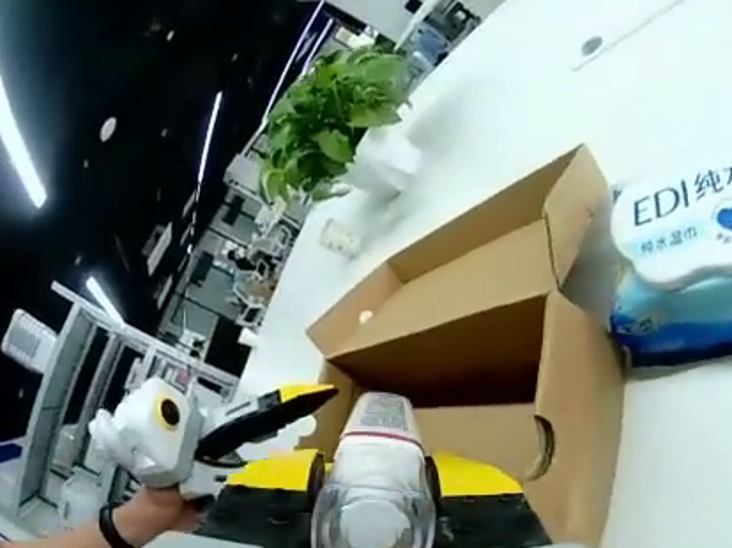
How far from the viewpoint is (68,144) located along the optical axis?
7.402ft

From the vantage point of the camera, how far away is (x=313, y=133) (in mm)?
639

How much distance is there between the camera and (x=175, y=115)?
12.721ft

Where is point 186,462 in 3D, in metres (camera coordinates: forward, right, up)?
(0.238, -0.139, -0.145)

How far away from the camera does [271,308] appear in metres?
1.559

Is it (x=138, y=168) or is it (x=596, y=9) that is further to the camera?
(x=138, y=168)

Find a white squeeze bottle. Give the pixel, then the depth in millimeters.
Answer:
[368, 504], 76 millimeters

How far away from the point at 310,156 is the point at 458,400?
52.2 cm

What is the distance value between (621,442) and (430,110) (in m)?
0.855

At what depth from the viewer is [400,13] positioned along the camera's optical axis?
14.053ft

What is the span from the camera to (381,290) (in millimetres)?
467

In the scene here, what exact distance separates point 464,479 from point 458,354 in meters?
0.180

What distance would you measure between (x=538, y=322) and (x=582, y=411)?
0.056m

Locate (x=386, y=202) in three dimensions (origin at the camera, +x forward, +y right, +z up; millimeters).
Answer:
(796, 44, 154)

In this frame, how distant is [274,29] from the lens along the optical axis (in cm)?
480.4

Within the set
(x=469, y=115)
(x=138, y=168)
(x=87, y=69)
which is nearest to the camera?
(x=469, y=115)

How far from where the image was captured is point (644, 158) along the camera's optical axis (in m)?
0.231
